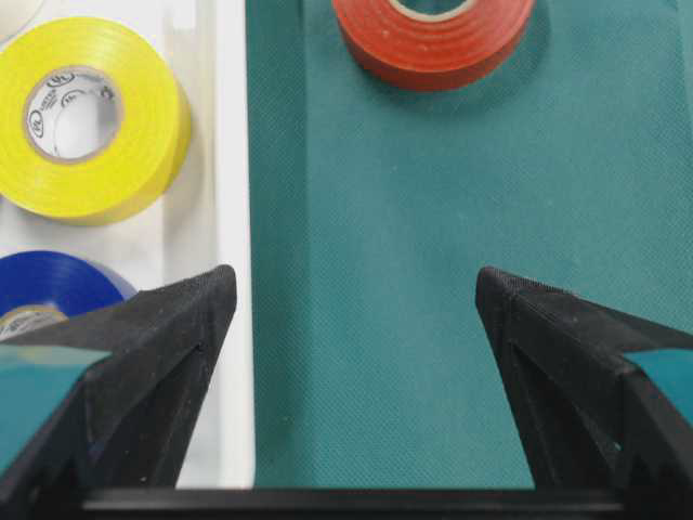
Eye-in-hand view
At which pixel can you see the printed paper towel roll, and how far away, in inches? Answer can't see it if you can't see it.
can't see it
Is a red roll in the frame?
Yes
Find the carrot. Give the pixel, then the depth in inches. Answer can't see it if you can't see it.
can't see it
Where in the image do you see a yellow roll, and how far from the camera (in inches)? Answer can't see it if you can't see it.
x=86, y=119, 10.4 inches
